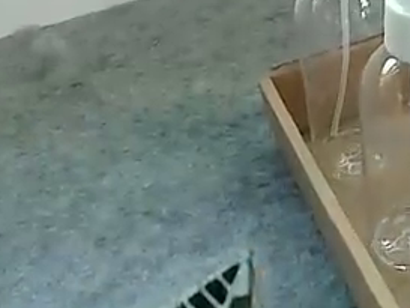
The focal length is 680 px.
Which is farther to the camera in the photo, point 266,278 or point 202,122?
point 202,122

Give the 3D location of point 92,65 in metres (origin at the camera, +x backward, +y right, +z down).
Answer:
(-0.414, -0.066, -0.052)

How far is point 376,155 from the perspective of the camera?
230mm

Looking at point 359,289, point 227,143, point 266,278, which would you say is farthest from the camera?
point 227,143

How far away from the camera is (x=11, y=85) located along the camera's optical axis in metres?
0.415

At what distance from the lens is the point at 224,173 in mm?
325

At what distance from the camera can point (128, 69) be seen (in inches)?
15.88

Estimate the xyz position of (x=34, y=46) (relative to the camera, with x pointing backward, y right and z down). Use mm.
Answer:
(-440, -104, -67)

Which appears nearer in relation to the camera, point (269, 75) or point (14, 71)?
point (269, 75)

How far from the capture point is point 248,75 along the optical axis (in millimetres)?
377

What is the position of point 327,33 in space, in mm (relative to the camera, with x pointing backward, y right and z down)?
(-252, 46, -45)

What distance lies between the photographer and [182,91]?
37.9 cm

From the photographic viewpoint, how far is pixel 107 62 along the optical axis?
0.414 m

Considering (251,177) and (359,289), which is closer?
(359,289)

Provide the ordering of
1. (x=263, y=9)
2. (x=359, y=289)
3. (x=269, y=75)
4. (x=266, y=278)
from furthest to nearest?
(x=263, y=9) → (x=269, y=75) → (x=266, y=278) → (x=359, y=289)

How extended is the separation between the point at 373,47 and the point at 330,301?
10.0 cm

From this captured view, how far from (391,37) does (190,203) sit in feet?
0.478

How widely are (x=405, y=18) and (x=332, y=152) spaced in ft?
0.433

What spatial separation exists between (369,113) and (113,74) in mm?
216

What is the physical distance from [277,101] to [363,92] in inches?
3.07

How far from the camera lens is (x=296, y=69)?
0.994 feet

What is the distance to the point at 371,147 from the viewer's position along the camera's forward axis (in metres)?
0.229
